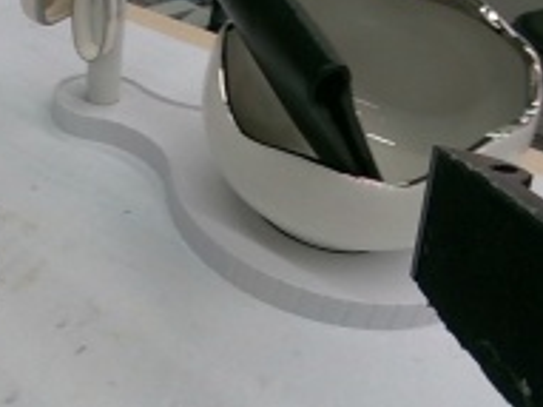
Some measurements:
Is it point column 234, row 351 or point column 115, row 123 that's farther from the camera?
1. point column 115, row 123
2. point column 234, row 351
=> 1.
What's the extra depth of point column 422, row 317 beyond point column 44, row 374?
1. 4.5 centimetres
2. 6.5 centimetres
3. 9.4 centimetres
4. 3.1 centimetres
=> 2.
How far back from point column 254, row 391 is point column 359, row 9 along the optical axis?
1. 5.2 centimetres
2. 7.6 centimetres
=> 2.
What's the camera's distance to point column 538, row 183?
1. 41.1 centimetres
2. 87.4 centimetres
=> 1.
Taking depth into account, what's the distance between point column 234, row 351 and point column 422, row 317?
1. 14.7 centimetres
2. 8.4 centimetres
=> 2.
